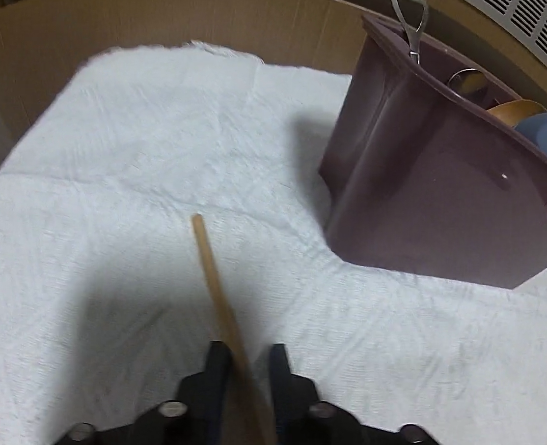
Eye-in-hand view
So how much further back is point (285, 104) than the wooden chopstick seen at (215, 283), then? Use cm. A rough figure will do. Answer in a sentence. How much farther point (285, 104) is than the wooden chopstick seen at (215, 283) from the camera: 10 cm.
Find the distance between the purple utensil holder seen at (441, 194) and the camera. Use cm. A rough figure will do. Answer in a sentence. The distance between the lens and the purple utensil holder seen at (441, 194) is 11 cm.
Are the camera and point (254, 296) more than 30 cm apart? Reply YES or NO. NO
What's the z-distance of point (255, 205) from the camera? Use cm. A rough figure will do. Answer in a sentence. The camera depth at point (255, 205) is 16 cm.
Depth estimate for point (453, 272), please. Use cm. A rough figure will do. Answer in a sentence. Point (453, 272) lies at roughly 15 cm from the camera.
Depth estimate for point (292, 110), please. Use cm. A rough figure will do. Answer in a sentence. As far as I can tell, point (292, 110) is 22 cm from the camera.
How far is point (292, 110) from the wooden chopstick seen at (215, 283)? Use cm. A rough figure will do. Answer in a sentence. Measured in 3D, the distance from point (292, 110) to the wooden chopstick seen at (215, 283) is 15 cm.
